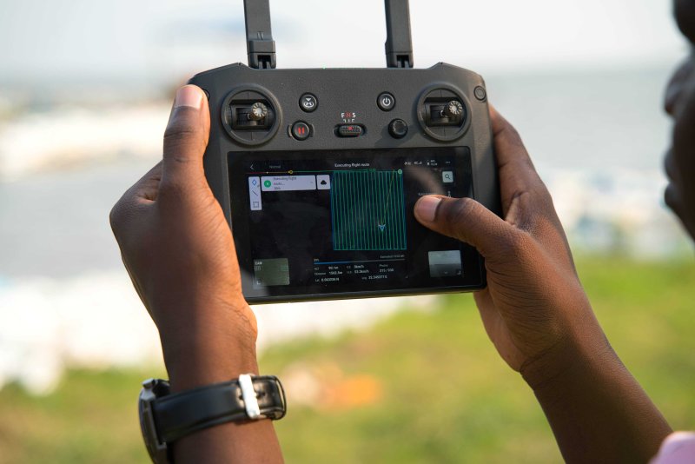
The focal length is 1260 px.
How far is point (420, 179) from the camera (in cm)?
79.5
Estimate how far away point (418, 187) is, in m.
0.79
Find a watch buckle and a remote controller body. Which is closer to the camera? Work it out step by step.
Watch buckle: pixel (249, 396), depth ≈ 65.0 cm
Remote controller body: pixel (338, 131), depth ≈ 79.4 cm
Comparison: 65.0 < 79.4
Closer: watch buckle
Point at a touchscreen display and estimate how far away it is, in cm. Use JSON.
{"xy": [346, 222], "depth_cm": 78.5}
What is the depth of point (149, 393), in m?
0.66
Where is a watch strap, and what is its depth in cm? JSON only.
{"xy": [215, 407], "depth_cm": 64.2}
